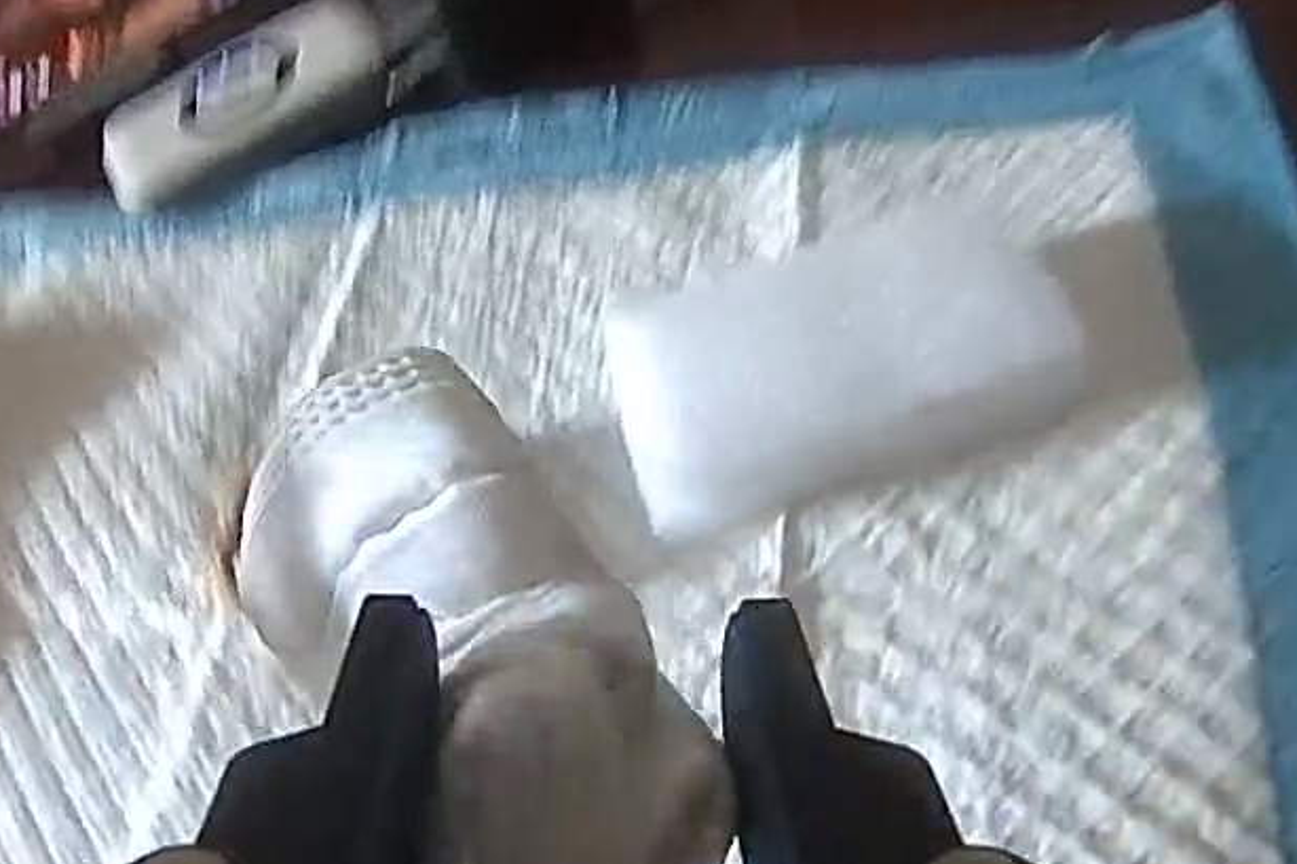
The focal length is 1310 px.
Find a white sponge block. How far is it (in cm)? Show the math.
Position in the image: (911, 341)
Opposite edges: (623, 433), (1064, 293)
Span in the image = sqrt((1064 - 623)**2 + (433 - 293)**2) = 463 px
Real span ~ 9.0 cm
Distance = focal length * real span / span in the image = 1310 * 9.0 / 463 = 25.5 cm
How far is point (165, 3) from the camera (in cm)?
45.9
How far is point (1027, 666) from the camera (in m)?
0.207
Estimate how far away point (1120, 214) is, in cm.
27.6
